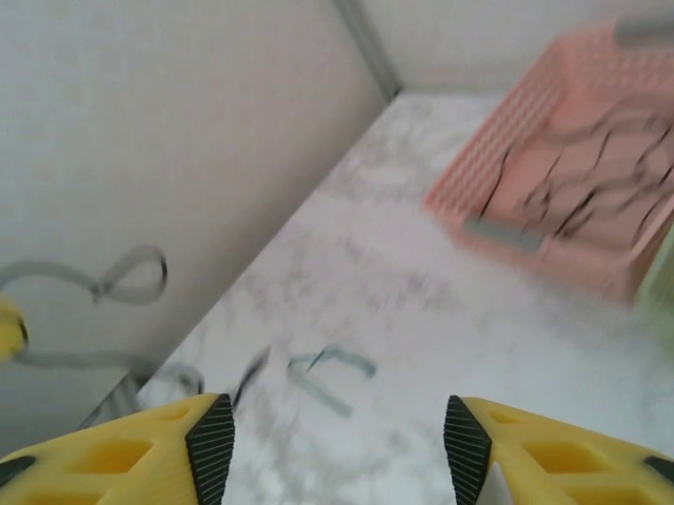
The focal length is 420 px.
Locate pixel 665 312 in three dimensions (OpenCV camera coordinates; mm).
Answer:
(206, 36, 259)

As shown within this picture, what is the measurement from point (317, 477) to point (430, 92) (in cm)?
63.6

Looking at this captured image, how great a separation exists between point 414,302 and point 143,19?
52.8 centimetres

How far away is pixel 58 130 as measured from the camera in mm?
545

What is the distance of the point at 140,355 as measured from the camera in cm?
70.3

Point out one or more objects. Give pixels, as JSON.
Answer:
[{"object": "green cable", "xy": [351, 359]}]

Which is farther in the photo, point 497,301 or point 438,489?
point 497,301

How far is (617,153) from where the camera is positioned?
1.452ft

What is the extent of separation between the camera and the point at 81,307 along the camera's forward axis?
0.62 meters

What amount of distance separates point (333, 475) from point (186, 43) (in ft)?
1.99

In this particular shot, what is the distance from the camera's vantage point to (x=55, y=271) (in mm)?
590

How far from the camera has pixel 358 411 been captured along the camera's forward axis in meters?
0.43

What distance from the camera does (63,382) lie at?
642mm

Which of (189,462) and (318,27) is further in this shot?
(318,27)

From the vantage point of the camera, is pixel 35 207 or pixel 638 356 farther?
pixel 35 207

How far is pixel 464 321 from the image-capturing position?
1.394 feet

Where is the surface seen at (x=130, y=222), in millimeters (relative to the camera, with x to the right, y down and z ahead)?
(-316, -51, 632)

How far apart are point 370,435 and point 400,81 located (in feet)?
2.22
